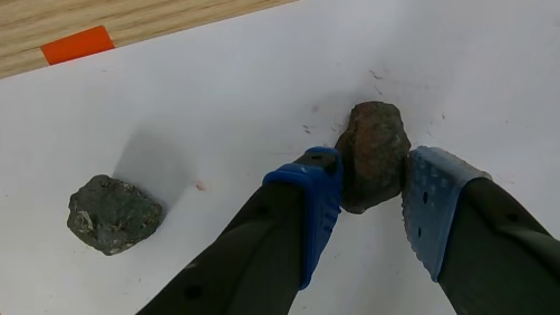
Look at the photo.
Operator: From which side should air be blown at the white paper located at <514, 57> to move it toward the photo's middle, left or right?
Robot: right
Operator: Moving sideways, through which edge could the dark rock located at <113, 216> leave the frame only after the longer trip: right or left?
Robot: right
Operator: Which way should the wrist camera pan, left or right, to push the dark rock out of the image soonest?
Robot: right
